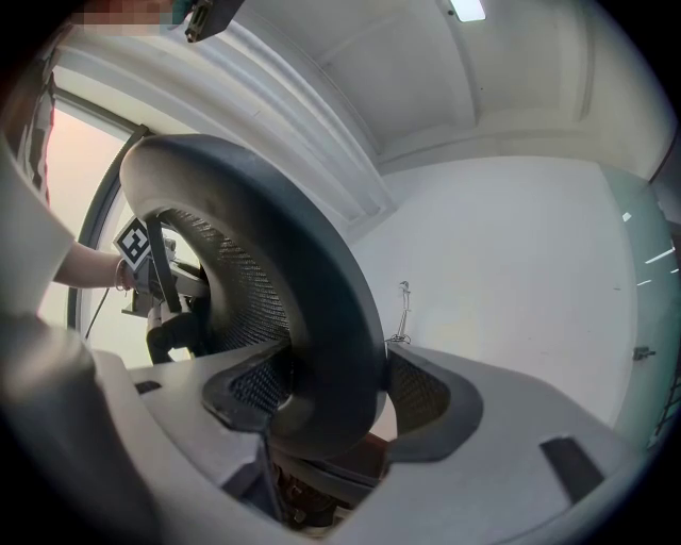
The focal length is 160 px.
Tell me: point (x=394, y=155) or point (x=305, y=193), which is nearer the camera? Return JSON.
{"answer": "point (x=305, y=193)"}
Tell me: point (x=339, y=184) or point (x=327, y=138), which is nearer the camera? Return JSON.
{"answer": "point (x=327, y=138)"}
Tell me: point (x=469, y=335) or point (x=379, y=127), which is nearer the camera? Return JSON.
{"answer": "point (x=469, y=335)"}
Find the distance between point (x=395, y=213) and the camera. (Unit: metres) Roughly is fine. Return JSON.
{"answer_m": 1.4}
Give the 3D distance separating point (x=469, y=335) and point (x=305, y=193). (Unit: metres) Roughly is fine. Return JSON.
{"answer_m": 1.6}
